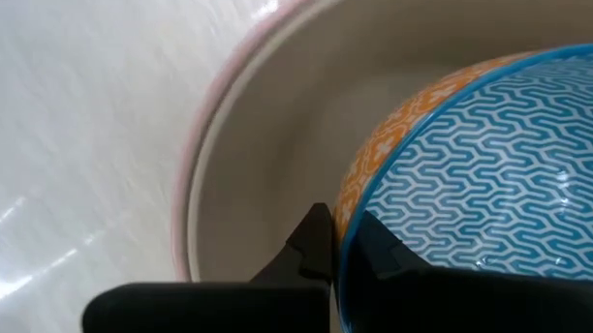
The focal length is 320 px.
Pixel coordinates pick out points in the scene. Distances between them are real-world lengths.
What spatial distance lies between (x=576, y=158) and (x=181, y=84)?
0.185 meters

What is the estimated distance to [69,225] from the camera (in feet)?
0.623

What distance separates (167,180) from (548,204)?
0.606ft

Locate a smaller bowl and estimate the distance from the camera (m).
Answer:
[487, 154], 0.110 m

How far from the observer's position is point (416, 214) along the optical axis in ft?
0.364

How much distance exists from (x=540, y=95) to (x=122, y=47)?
0.200 m

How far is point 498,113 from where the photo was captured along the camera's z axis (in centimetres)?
10.5

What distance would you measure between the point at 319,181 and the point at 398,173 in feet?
0.244

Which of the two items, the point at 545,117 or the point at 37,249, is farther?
the point at 37,249

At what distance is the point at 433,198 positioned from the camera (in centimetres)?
11.1

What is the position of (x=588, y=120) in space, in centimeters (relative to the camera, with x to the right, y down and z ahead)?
(9.6, -1.5, 10.3)

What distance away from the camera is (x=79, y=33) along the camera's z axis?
0.175 m

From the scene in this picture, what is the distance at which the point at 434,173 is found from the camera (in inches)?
4.30

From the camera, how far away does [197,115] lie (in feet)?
0.593

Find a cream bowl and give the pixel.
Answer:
(274, 115)

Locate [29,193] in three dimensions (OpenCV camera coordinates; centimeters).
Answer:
(-16.1, 1.6, 18.6)

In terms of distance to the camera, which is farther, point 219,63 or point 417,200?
point 219,63

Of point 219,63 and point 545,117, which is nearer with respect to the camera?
point 545,117

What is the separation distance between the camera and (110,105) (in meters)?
0.181
